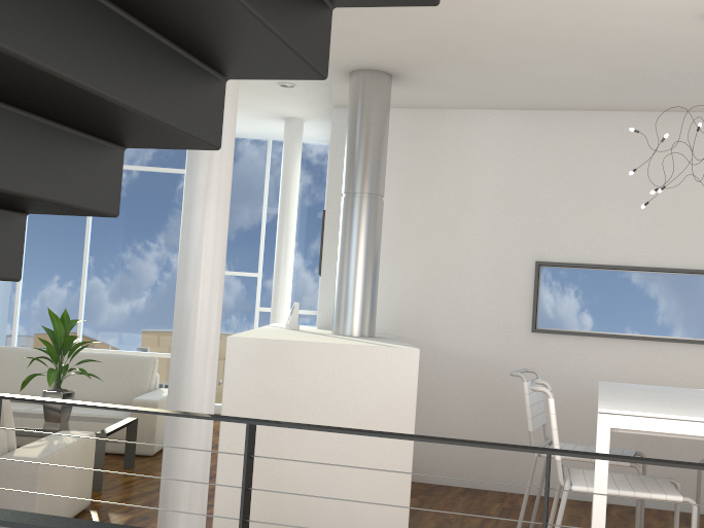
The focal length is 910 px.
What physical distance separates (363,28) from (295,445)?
1797 millimetres

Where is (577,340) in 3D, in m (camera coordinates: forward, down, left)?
(5.11, 0.43, -1.27)

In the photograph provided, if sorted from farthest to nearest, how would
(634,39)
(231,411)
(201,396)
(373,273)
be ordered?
(373,273), (634,39), (231,411), (201,396)

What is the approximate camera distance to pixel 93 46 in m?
1.58

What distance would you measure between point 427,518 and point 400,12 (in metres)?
2.35

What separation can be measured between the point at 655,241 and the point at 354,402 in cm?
235

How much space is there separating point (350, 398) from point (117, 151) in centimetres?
168

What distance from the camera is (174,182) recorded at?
26.3ft

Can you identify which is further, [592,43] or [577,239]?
[577,239]

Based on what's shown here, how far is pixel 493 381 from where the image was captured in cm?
522

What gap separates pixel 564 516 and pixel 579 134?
2.11 meters

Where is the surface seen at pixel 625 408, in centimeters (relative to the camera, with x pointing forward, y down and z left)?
(284, 45, -86)

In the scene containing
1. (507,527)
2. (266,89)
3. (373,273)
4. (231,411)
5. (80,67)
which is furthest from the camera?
(266,89)

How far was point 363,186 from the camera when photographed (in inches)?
181

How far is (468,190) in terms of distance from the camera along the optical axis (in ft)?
17.5

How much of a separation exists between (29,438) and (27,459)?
7.48 ft

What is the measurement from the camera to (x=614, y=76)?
4.43m

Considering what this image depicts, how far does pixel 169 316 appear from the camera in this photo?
26.1 feet

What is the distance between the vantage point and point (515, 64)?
4.34 meters

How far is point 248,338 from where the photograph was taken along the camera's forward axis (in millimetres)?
3540

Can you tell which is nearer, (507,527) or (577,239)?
(507,527)

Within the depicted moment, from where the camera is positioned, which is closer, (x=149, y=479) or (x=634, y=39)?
(x=634, y=39)

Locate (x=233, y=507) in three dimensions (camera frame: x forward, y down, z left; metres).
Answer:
(3.51, 0.93, 0.45)
